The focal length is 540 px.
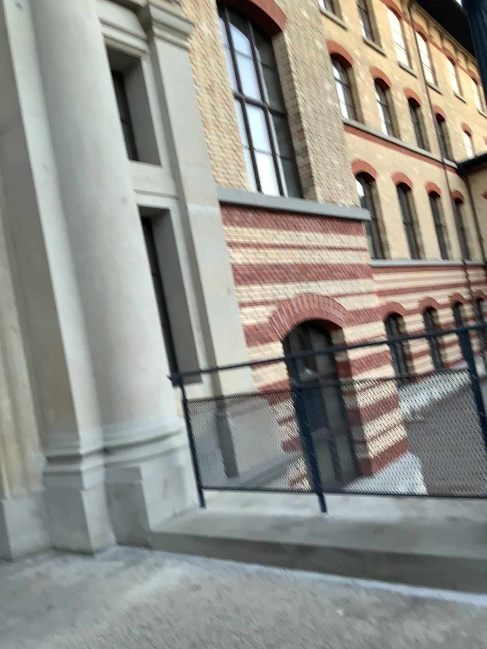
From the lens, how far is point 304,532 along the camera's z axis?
3.03m

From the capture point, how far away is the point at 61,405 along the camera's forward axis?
4.27 m

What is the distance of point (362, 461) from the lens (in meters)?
3.22

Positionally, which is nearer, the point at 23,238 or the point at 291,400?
the point at 291,400

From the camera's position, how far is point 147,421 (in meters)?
4.20

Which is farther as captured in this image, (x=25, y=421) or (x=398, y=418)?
(x=25, y=421)

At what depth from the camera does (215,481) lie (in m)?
3.96

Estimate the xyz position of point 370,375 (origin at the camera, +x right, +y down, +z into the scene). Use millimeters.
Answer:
(744, 336, 3133)

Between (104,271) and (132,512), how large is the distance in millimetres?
1822

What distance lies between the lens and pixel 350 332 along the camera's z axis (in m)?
3.23

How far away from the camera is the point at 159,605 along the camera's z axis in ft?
9.29

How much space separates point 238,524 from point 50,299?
226cm

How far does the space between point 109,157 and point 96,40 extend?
3.39 ft

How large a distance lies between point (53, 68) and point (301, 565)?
4.10 meters

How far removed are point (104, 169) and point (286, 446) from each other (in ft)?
8.47

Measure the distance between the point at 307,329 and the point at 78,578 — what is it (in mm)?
2142

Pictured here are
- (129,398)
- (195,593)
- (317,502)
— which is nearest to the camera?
(195,593)

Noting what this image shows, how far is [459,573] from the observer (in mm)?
2469

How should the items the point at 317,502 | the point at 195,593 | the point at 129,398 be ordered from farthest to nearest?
the point at 129,398
the point at 317,502
the point at 195,593

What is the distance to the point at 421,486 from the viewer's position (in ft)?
9.78

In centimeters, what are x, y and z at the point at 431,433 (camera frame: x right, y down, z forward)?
(102, 63, 290)

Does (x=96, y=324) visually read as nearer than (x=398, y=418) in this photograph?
No

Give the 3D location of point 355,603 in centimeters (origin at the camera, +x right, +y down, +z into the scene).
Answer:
(52, 132, 248)
